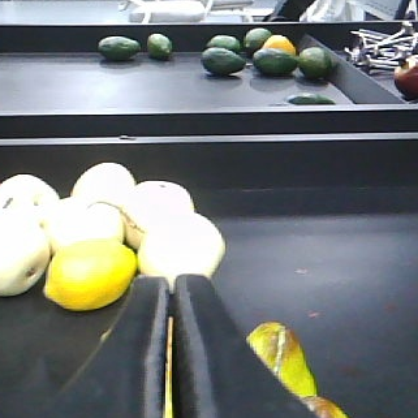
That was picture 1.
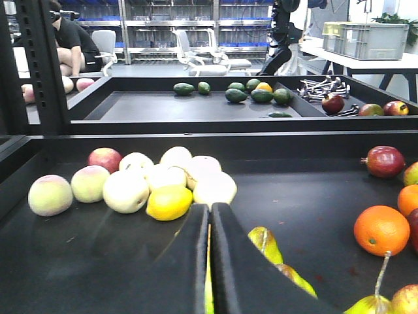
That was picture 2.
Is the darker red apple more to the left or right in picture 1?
Right
